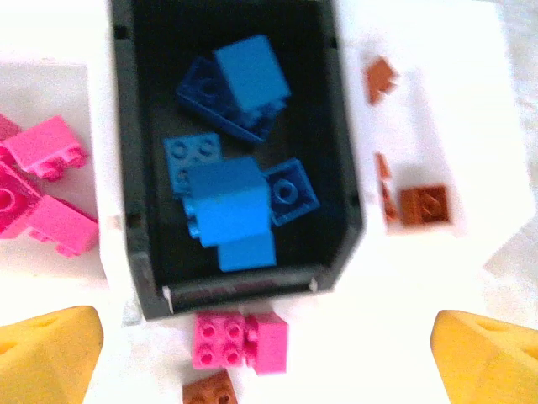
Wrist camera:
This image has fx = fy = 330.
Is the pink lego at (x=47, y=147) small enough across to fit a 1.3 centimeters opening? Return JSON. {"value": false}
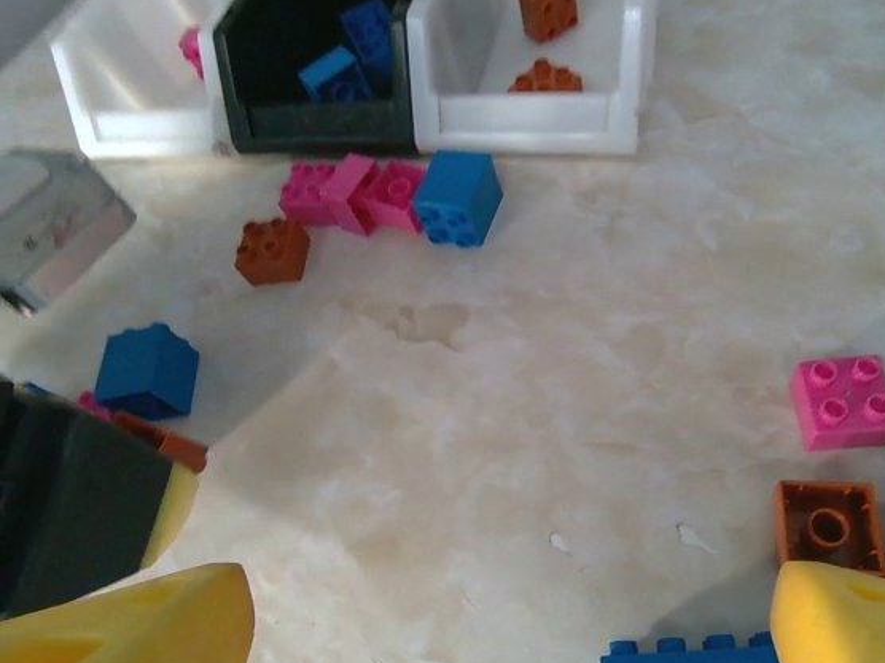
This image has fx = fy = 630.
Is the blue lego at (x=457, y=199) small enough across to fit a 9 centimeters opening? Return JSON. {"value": true}
